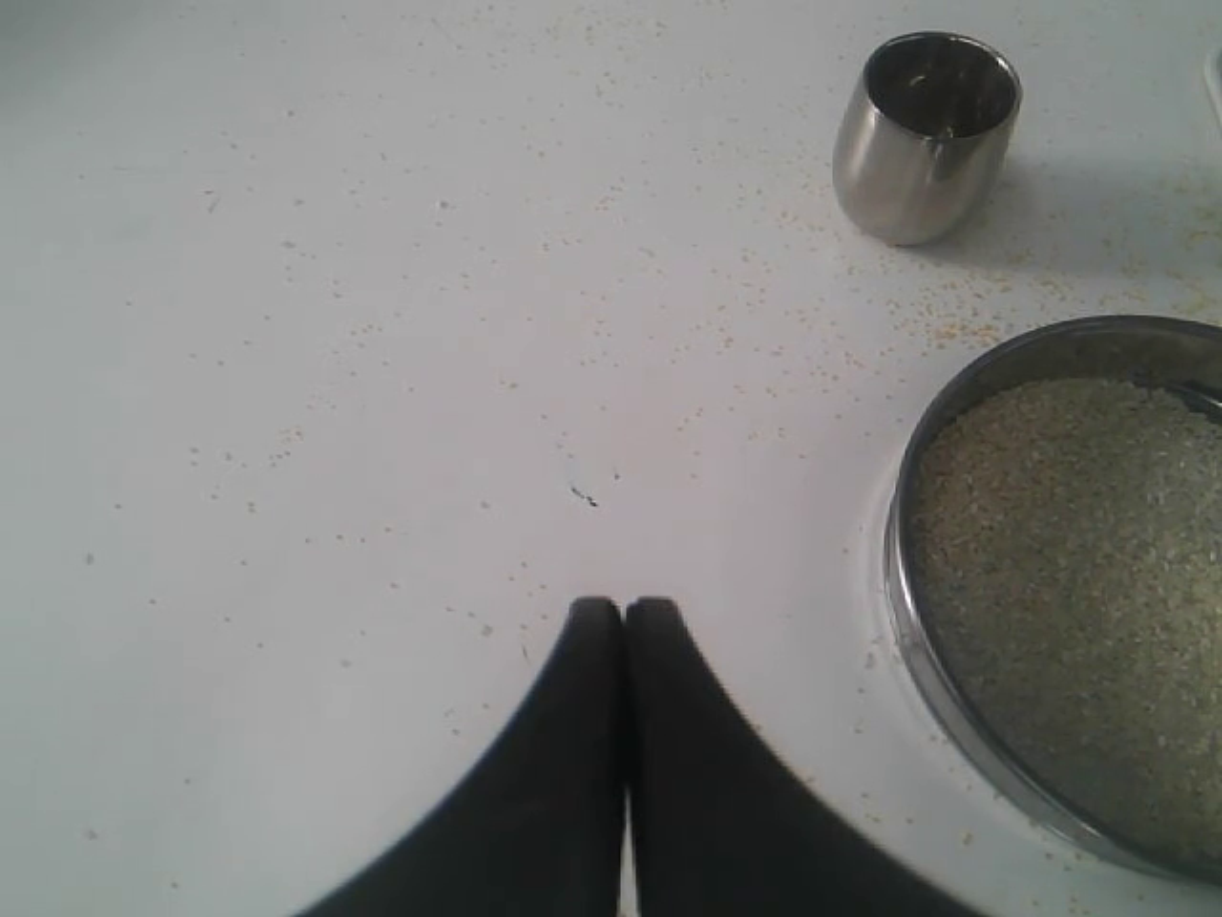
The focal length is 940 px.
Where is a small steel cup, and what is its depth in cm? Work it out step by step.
Position in the image: (919, 151)
Opposite edges: (845, 112), (999, 164)
Span in pixels = sqrt((999 - 845)**2 + (164 - 112)**2) = 163 px
Real span ~ 6.9 cm
Distance = focal length * real span / span in pixels = 940 * 6.9 / 163 = 39.8 cm
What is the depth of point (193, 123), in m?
0.52
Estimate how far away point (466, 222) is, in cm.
47.8
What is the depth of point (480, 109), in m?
0.52
